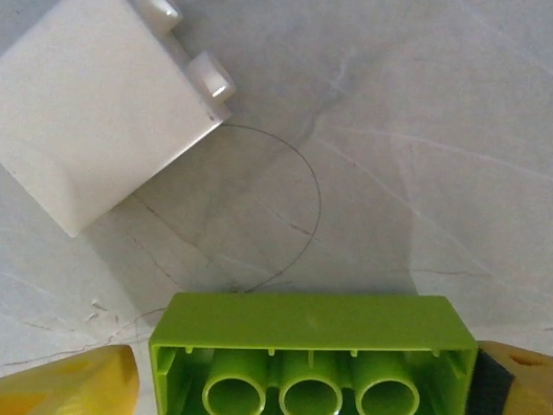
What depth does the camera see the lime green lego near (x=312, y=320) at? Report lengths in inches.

3.4 in from the camera.

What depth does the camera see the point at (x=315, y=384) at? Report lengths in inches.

3.5 in from the camera.

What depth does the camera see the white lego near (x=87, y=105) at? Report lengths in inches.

2.9 in from the camera.

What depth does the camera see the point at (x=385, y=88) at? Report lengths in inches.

3.4 in from the camera.

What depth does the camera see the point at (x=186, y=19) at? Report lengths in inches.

3.3 in from the camera.

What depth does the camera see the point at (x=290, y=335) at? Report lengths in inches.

3.2 in from the camera.

